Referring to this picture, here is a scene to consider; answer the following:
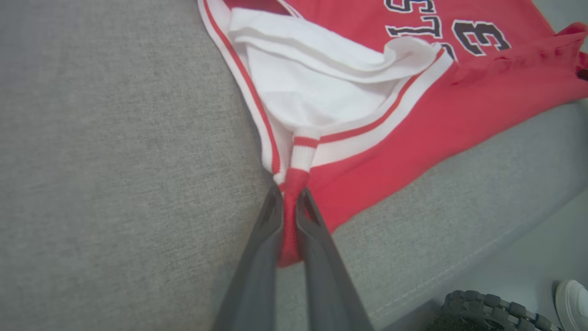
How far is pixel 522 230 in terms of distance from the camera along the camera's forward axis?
0.16 meters

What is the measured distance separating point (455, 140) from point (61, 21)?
0.25 m

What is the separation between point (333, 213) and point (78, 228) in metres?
0.11

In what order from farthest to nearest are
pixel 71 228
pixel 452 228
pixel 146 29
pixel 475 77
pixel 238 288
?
pixel 475 77 → pixel 452 228 → pixel 146 29 → pixel 71 228 → pixel 238 288

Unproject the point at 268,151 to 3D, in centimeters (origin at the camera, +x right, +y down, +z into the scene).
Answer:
(-1.2, -1.2, 10.8)

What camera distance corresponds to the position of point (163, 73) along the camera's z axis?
0.12 m

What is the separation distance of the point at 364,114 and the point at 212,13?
108 mm

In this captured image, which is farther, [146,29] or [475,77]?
[475,77]

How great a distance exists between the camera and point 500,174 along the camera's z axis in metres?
0.17

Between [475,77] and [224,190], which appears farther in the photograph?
[475,77]

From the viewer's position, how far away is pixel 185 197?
0.10 metres

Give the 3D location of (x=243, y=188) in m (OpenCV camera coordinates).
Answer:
(-0.025, 0.006, 0.111)

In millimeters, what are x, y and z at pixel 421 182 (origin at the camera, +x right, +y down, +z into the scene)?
(82, 4, 143)

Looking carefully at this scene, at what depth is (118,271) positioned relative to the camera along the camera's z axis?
3.54 inches

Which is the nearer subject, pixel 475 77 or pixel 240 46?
pixel 240 46

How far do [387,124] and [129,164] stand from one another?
0.14 meters

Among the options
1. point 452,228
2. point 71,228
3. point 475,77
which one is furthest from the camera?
point 475,77

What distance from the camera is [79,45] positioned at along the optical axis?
109 millimetres

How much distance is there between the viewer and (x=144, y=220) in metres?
0.10

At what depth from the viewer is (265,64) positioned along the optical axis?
0.12 meters

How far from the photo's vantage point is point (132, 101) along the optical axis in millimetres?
107

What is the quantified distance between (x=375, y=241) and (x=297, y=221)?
6.6 cm

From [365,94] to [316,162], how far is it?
0.06m
